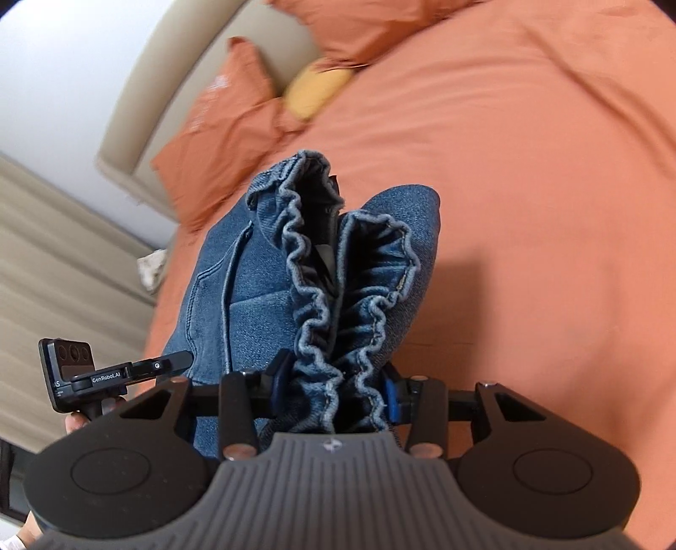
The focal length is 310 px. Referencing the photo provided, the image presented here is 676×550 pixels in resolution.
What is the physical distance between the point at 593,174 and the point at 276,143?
0.76 m

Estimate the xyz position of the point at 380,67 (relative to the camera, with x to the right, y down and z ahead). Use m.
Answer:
(0.099, -0.503, 0.591)

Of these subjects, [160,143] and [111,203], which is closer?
[160,143]

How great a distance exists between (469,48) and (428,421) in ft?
1.97

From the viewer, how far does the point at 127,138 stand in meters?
1.04

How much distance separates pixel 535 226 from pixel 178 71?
1.18 m

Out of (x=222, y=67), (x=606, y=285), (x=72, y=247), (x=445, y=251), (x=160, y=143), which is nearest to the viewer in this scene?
(x=606, y=285)

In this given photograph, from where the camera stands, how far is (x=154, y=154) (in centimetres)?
110.3

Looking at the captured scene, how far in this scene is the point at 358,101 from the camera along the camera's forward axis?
595mm

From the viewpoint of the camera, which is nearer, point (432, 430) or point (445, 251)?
point (432, 430)

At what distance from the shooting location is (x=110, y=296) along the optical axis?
1.47m

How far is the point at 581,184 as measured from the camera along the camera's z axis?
22.4 centimetres

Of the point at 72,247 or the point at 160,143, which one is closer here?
the point at 160,143

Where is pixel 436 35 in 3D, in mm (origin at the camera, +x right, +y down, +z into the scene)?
(212, -537, 489)

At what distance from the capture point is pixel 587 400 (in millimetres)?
169

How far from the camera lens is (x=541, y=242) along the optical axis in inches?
9.68

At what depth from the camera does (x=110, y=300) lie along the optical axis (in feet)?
4.81

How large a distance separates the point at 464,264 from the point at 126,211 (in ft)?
6.32

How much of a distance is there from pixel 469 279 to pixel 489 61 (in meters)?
0.37

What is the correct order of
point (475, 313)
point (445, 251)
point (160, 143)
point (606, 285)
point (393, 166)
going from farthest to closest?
1. point (160, 143)
2. point (393, 166)
3. point (445, 251)
4. point (475, 313)
5. point (606, 285)

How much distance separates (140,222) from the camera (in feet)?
5.33

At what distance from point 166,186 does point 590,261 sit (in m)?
1.23

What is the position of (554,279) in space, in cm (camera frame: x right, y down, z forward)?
(19.3, -0.6, 23.1)
